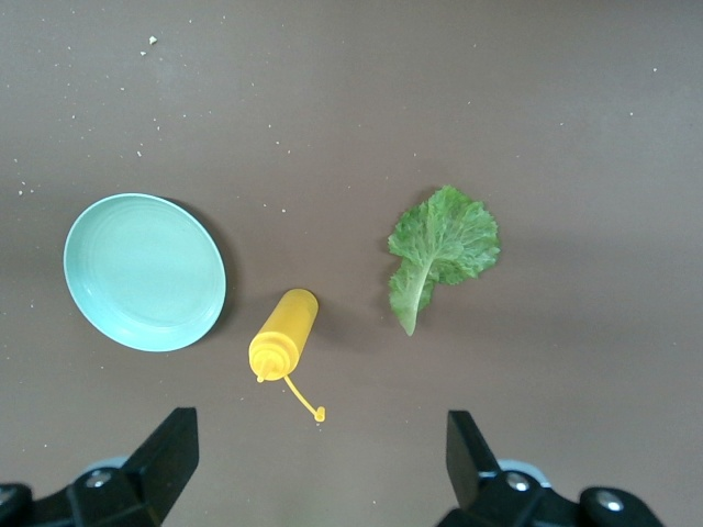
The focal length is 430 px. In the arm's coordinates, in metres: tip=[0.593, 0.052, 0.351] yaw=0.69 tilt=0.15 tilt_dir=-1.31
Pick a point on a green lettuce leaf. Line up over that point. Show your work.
Green lettuce leaf: at (445, 238)
Spot straight below the gripper: (360, 242)
Error right in the picture: about 0.097 m
Error up in the picture: about 0.008 m
Picture right, in the arm's axes = (cos(yaw), sin(yaw)) = (cos(0.69), sin(0.69)) = (0.771, 0.637)
Picture up, in the arm's axes = (-sin(yaw), cos(yaw)) = (-0.637, 0.771)
Move = error right * picture right + error up * picture up = 0.097 * (0.771, 0.637) + 0.008 * (-0.637, 0.771) = (0.070, 0.068) m
Target = tip + move = (0.593, 0.052) + (0.070, 0.068) = (0.663, 0.120) m
Length of the move = sqrt(0.070^2 + 0.068^2) = 0.098 m
Lined up before moving (within 0.02 m)? 0.098 >= 0.02, so no
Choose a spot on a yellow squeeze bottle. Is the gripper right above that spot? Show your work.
Yellow squeeze bottle: at (277, 346)
Spot straight below the gripper: (360, 242)
Error right in the picture: about -0.070 m
Error up in the picture: about -0.067 m
Picture right, in the arm's axes = (cos(yaw), sin(yaw)) = (cos(0.69), sin(0.69)) = (0.771, 0.637)
Picture up, in the arm's axes = (-sin(yaw), cos(yaw)) = (-0.637, 0.771)
Move = error right * picture right + error up * picture up = -0.070 * (0.771, 0.637) + (-0.067) * (-0.637, 0.771) = (-0.011, -0.096) m
Target = tip + move = (0.593, 0.052) + (-0.011, -0.096) = (0.582, -0.044) m
Length of the move = sqrt((-0.011)^2 + (-0.096)^2) = 0.097 m
Lined up (within 0.02 m)? 0.097 >= 0.02, so no
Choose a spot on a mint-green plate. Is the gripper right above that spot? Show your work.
Mint-green plate: at (143, 266)
Spot straight below the gripper: (360, 242)
Error right in the picture: about -0.267 m
Error up in the picture: about -0.028 m
Picture right, in the arm's axes = (cos(yaw), sin(yaw)) = (cos(0.69), sin(0.69)) = (0.771, 0.637)
Picture up, in the arm's axes = (-sin(yaw), cos(yaw)) = (-0.637, 0.771)
Move = error right * picture right + error up * picture up = -0.267 * (0.771, 0.637) + (-0.028) * (-0.637, 0.771) = (-0.188, -0.192) m
Target = tip + move = (0.593, 0.052) + (-0.188, -0.192) = (0.405, -0.140) m
Length of the move = sqrt((-0.188)^2 + (-0.192)^2) = 0.269 m
Lined up (within 0.02 m)? 0.269 >= 0.02, so no
